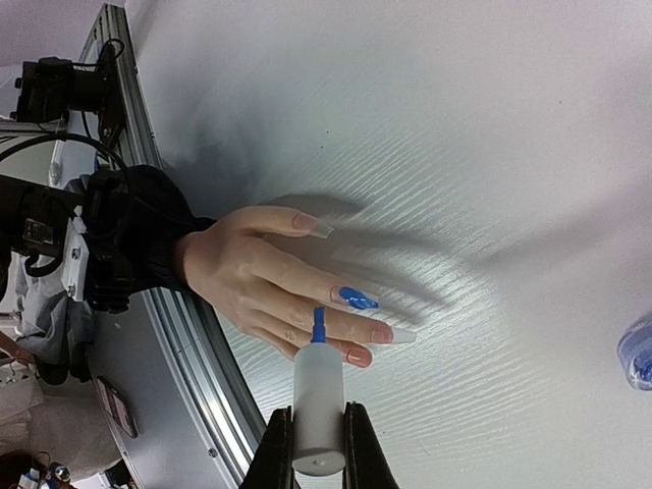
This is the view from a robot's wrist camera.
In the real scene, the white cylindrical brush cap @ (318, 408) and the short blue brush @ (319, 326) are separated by 0.052 meters, point to point.
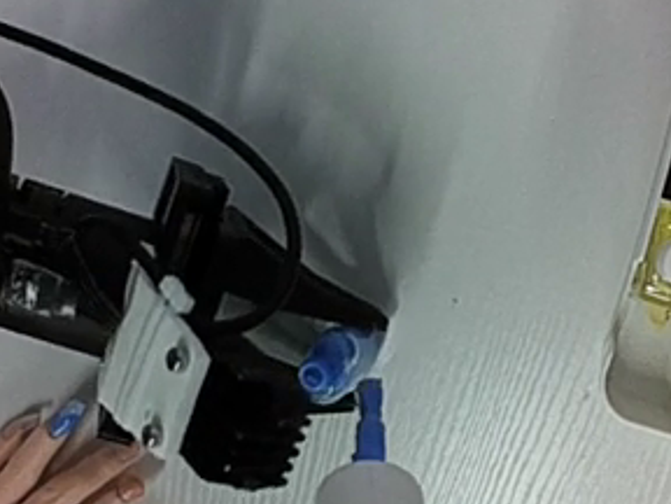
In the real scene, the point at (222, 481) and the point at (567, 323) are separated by 0.164 meters, point to point.
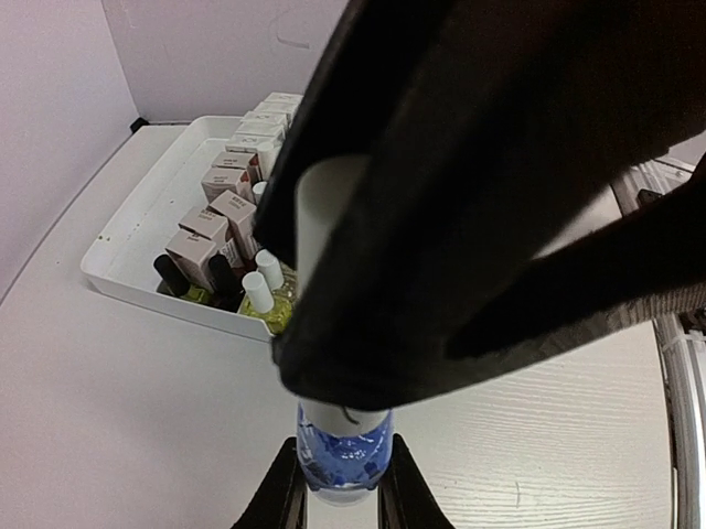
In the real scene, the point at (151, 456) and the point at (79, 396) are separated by 0.095 meters, point to point.
